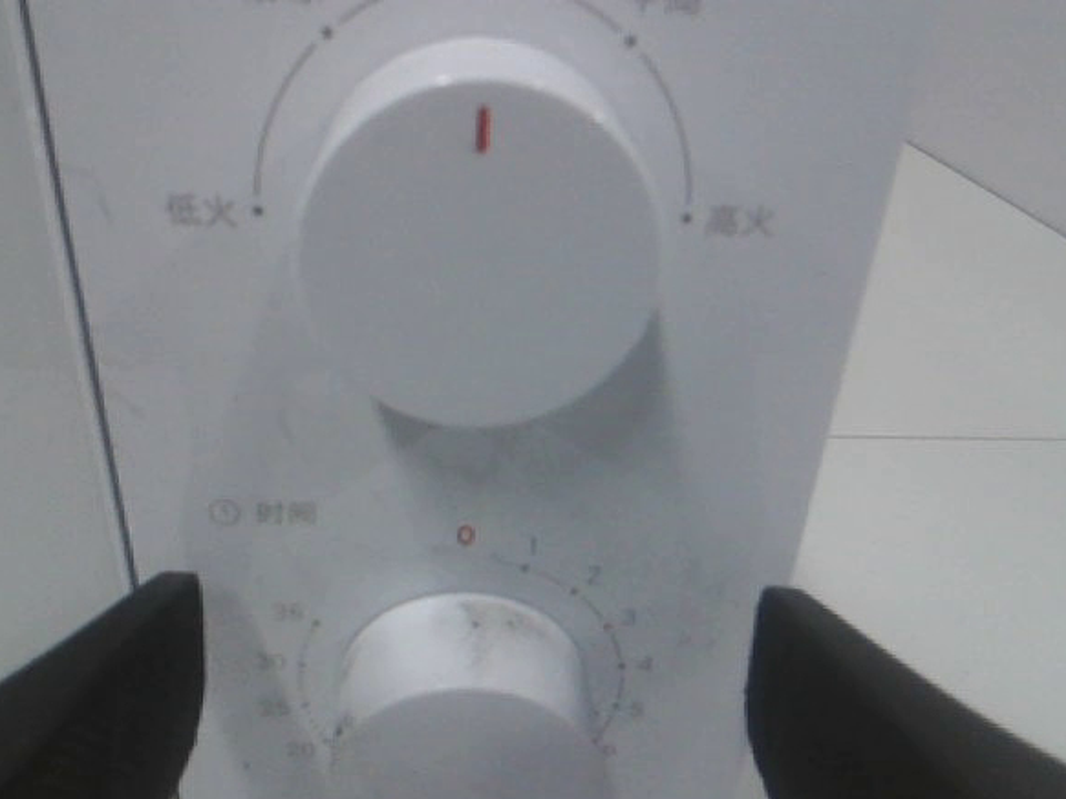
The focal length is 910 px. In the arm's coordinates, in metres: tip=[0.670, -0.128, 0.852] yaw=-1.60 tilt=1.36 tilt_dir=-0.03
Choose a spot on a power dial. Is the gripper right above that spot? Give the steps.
Power dial: pixel (476, 238)
Where the gripper would land: (488, 643)
Offset right in the picture ≈ -0.004 m
Offset up in the picture ≈ 0.000 m
Picture right, in the arm's axes = (cos(yaw), sin(yaw)) = (cos(-1.60), sin(-1.60)) = (-0.029, -1.000)
Picture up, in the arm's axes = (-sin(yaw), cos(yaw)) = (1.000, -0.029)
Move = offset right * picture right + offset up * picture up = -0.004 * (-0.029, -1.000) + 0.000 * (1.000, -0.029) = (0.000, 0.004) m
Target = tip + move = (0.670, -0.128) + (0.000, 0.004) = (0.670, -0.124) m
Distance to move = sqrt(0.000^2 + 0.004^2) = 0.004 m
Lined up (within 0.02 m)? 0.004 < 0.02, so yes
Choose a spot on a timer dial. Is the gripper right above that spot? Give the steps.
Timer dial: pixel (458, 668)
Where the gripper would land: (488, 643)
Offset right in the picture ≈ -0.005 m
Offset up in the picture ≈ -0.002 m
Picture right, in the arm's axes = (cos(yaw), sin(yaw)) = (cos(-1.60), sin(-1.60)) = (-0.029, -1.000)
Picture up, in the arm's axes = (-sin(yaw), cos(yaw)) = (1.000, -0.029)
Move = offset right * picture right + offset up * picture up = -0.005 * (-0.029, -1.000) + (-0.002) * (1.000, -0.029) = (-0.002, 0.005) m
Target = tip + move = (0.670, -0.128) + (-0.002, 0.005) = (0.668, -0.123) m
Distance to move = sqrt((-0.002)^2 + 0.005^2) = 0.005 m
Lined up (within 0.02 m)? 0.005 < 0.02, so yes
